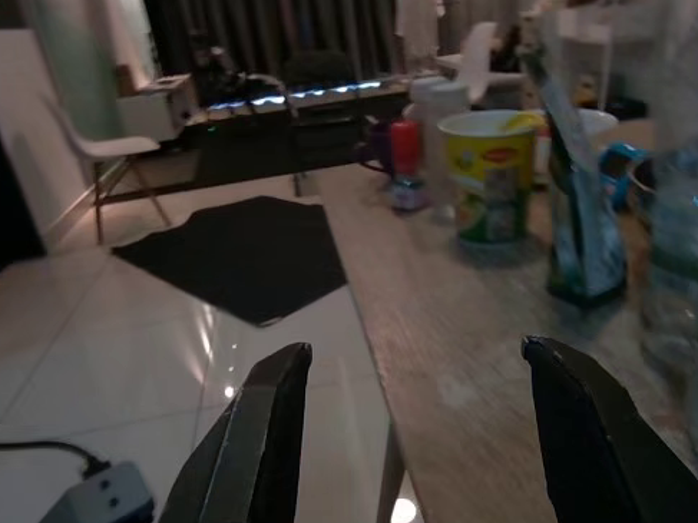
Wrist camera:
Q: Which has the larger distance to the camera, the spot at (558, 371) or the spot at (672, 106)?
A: Of the two, the spot at (558, 371) and the spot at (672, 106), the farther is the spot at (672, 106).
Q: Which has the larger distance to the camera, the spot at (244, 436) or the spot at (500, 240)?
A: Of the two, the spot at (244, 436) and the spot at (500, 240), the farther is the spot at (500, 240).
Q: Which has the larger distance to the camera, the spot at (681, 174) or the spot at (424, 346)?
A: Of the two, the spot at (681, 174) and the spot at (424, 346), the farther is the spot at (424, 346).
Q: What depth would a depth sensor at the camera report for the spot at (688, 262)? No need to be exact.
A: The distance between the lens and the spot at (688, 262) is 28 cm.
